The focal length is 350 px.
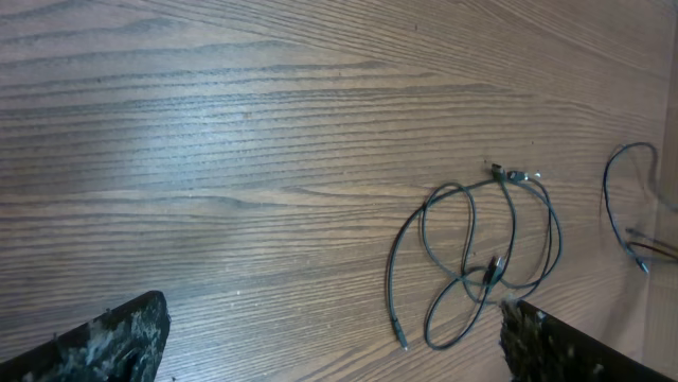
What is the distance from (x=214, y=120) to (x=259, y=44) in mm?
71

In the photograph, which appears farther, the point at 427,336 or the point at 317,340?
the point at 427,336

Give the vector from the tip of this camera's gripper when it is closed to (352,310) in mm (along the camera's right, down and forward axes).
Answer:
(13, 83, 244)

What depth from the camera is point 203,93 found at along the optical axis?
0.828 ft

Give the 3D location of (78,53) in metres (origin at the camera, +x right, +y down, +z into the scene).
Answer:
(-0.164, -0.086, 0.213)

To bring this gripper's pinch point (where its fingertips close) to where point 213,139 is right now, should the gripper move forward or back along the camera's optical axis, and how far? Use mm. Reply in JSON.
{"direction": "forward", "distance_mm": 163}

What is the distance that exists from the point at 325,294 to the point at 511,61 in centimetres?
36.8

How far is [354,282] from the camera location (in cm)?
33.8

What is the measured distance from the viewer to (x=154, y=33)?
0.233m

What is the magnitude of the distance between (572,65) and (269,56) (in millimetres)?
477

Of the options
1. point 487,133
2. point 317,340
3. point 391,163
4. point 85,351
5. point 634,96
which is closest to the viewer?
point 85,351

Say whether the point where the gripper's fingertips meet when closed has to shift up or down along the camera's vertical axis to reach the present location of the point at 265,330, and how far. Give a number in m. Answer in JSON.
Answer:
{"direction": "down", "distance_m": 0.085}

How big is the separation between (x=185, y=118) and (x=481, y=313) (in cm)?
41.6

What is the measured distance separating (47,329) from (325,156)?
0.754 ft

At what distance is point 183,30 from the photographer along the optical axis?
24.2 cm

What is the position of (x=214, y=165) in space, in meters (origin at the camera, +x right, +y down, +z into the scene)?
(-0.095, -0.020, 0.261)

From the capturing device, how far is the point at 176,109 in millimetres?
244

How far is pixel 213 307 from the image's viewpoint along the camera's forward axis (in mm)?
270

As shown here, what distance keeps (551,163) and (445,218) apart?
0.758 ft

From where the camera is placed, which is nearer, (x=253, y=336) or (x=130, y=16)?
(x=130, y=16)

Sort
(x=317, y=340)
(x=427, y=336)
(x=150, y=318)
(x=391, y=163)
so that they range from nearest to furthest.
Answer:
1. (x=150, y=318)
2. (x=317, y=340)
3. (x=391, y=163)
4. (x=427, y=336)

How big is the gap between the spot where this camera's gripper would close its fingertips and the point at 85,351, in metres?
0.057

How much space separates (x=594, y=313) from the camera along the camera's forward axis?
0.625 meters

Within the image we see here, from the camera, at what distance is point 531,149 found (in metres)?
0.475

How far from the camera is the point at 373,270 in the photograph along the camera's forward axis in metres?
0.349

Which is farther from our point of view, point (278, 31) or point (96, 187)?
point (278, 31)

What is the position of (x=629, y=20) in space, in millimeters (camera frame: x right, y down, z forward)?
(504, -297, 593)
